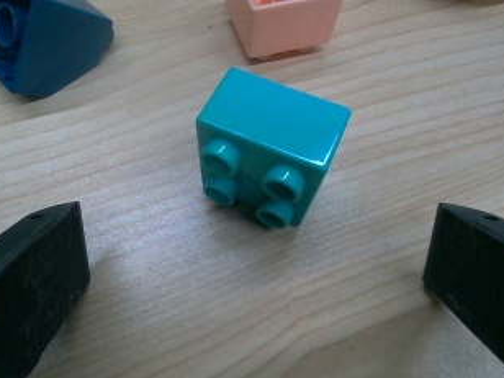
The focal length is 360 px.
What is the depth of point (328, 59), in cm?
13.4
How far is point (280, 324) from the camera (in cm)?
9.2
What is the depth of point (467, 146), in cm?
11.7
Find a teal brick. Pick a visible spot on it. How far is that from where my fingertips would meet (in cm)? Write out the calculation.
Where the fingertips would meet: at (251, 220), depth ≈ 11.4 cm
Teal brick: at (272, 143), depth ≈ 7.9 cm
Ahead = object depth − fingertip depth = 7.9 − 11.4 = -3.5 cm
Right of the fingertips ≈ 0.2 cm
Down from the fingertips ≈ -1.9 cm
Straight-line distance = √(ahead² + right² + down²) = √((-3.5)² + 0.2² + (-1.9)²) = 4.0 cm
